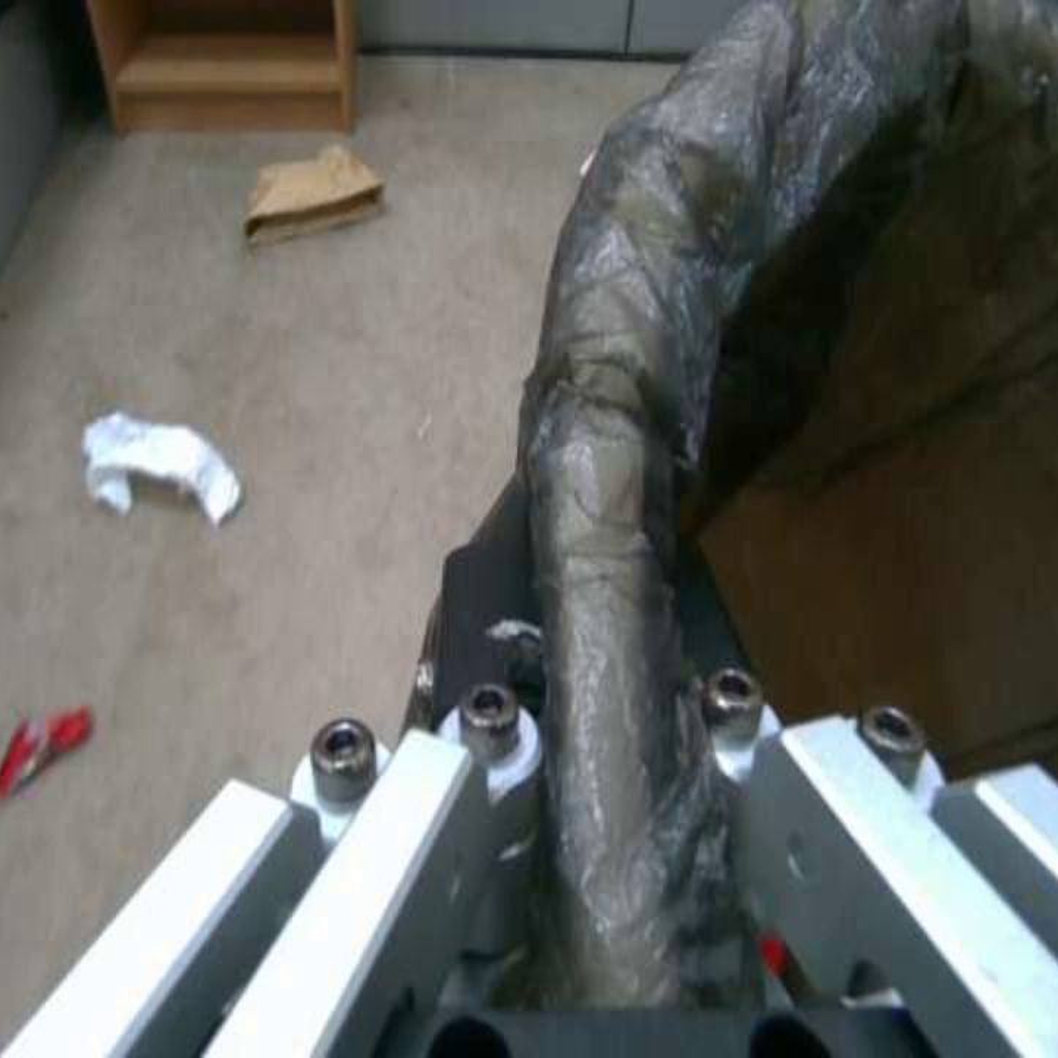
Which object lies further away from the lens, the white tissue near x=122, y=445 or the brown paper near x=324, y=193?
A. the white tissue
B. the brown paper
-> B.
